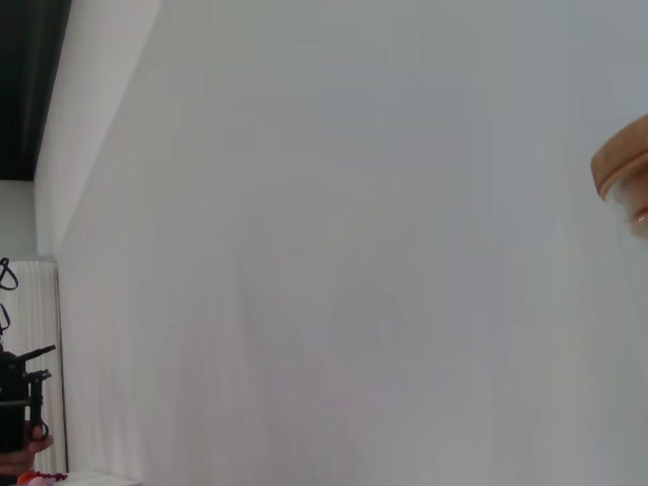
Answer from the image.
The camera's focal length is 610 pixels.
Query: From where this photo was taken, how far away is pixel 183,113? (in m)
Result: 1.061 m
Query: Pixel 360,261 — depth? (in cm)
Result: 61.4 cm
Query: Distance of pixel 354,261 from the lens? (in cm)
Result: 62.4 cm
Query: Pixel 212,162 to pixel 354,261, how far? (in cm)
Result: 40.9 cm
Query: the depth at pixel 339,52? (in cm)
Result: 65.8 cm
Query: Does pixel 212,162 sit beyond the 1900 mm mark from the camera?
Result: no
